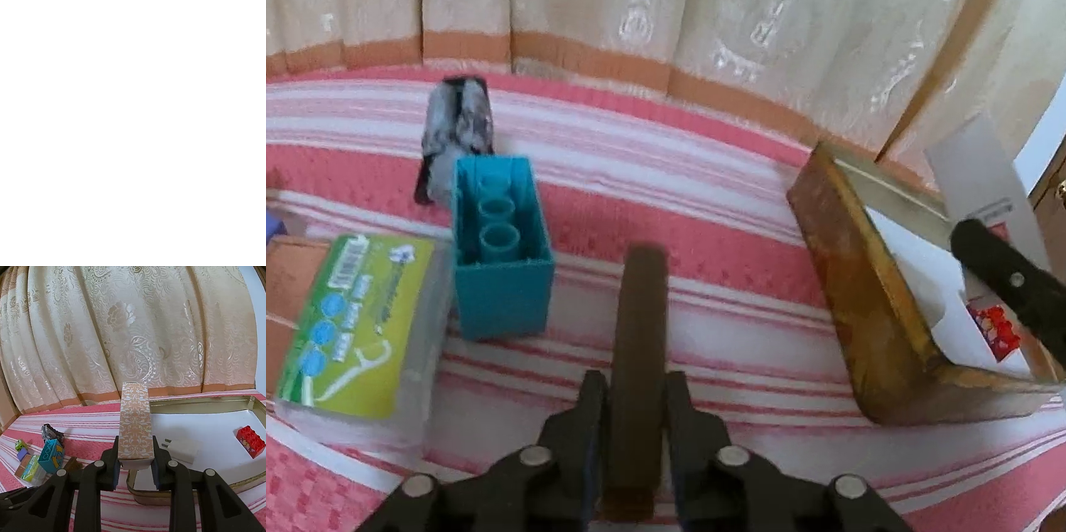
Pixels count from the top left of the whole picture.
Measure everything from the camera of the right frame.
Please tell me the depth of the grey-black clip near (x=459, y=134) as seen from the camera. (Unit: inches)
around 5.4 in
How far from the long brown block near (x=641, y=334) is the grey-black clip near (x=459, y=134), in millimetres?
around 109 mm
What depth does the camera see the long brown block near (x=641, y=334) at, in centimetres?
around 12.1 cm
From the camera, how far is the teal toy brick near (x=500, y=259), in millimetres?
around 117 mm
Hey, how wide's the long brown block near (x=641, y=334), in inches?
around 0.6 in
